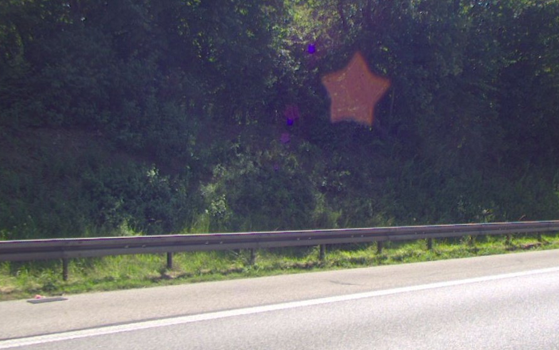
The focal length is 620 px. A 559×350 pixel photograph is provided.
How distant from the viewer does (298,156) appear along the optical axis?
22.6 metres

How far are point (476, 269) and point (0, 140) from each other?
1213cm

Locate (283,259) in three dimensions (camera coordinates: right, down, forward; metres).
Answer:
(0.08, 1.76, 13.31)

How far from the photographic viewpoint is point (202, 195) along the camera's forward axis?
17.6m

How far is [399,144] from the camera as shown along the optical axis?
2616cm

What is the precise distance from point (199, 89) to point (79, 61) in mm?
4289

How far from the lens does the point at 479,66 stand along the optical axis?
29.1 meters

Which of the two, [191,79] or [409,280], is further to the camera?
[191,79]

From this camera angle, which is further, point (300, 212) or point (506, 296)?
point (300, 212)

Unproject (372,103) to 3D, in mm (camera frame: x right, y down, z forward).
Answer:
(3993, -2938, 27124)

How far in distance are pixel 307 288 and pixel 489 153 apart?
26022mm

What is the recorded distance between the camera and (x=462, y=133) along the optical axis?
97.7 ft

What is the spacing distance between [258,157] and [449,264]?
28.3ft

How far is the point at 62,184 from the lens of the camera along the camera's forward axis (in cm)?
1554

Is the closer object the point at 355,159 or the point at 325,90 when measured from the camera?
the point at 355,159

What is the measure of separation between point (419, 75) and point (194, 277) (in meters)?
17.3

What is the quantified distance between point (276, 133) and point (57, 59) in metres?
8.34

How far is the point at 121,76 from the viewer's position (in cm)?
1900

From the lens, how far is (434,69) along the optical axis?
86.3ft

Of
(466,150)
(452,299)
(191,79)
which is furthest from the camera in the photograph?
(466,150)

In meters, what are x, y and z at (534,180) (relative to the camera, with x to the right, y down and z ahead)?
(12.54, 0.27, 30.91)

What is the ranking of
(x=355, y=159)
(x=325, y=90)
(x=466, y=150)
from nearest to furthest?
(x=355, y=159)
(x=325, y=90)
(x=466, y=150)

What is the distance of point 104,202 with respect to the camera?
15119mm
